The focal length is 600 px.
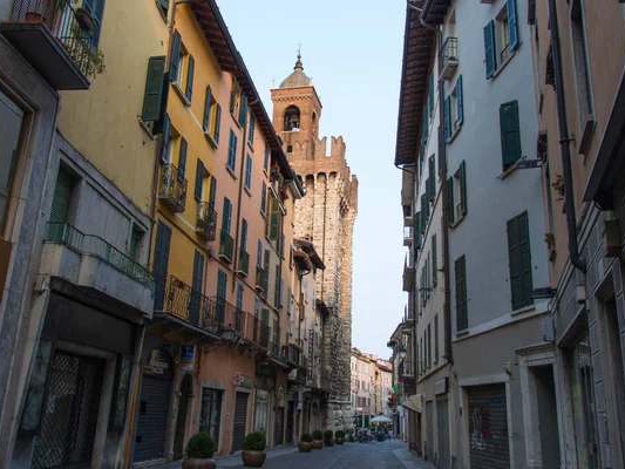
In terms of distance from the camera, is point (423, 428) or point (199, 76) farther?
point (423, 428)

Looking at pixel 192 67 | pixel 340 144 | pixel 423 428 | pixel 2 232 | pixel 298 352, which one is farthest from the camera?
pixel 340 144

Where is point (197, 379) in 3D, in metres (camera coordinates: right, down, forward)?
(-3.66, 4.62, 19.08)

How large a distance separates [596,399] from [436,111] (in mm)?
15453

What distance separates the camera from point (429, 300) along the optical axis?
82.0 ft

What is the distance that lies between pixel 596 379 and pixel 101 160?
33.2 ft

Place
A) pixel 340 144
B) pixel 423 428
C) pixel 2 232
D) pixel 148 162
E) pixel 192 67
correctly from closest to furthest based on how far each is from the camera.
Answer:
pixel 2 232
pixel 148 162
pixel 192 67
pixel 423 428
pixel 340 144

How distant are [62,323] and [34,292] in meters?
1.23

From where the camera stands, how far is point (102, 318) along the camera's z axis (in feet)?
41.5

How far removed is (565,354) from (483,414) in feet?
16.1

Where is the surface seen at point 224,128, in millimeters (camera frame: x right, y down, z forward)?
(-3301, -3982, 22478)

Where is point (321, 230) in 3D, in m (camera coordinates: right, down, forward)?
(0.88, -0.39, 56.35)

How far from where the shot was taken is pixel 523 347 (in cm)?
1236

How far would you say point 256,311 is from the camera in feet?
88.9

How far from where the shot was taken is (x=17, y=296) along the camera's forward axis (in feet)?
30.9

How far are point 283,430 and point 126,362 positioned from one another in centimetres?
2142

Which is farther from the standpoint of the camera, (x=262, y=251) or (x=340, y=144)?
(x=340, y=144)

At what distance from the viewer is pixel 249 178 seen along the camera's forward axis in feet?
85.2

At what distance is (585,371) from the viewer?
30.7 feet

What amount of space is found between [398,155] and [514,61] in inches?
714

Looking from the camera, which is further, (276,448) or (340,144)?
(340,144)

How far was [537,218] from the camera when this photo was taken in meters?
12.2

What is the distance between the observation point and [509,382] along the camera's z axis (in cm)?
1296
